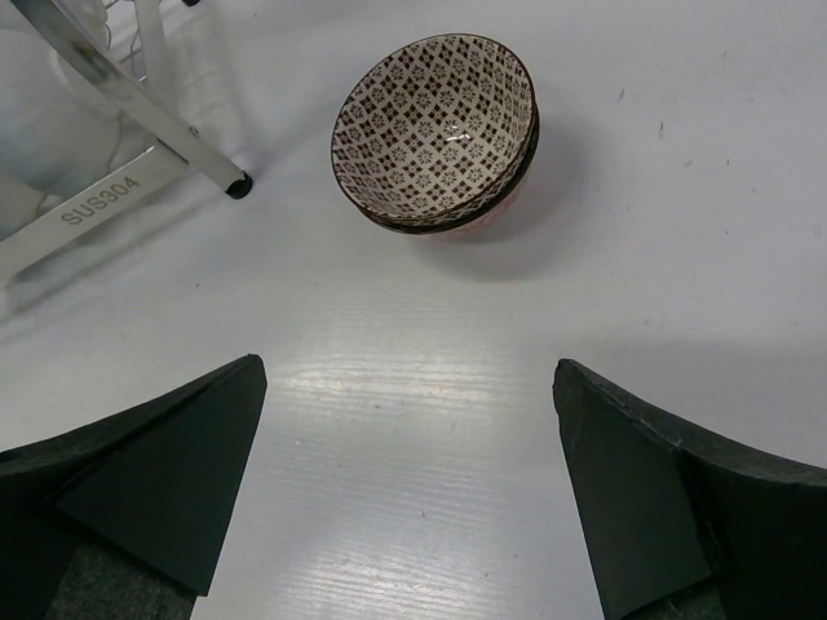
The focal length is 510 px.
estimated width of the patterned bowl	11.8 cm.
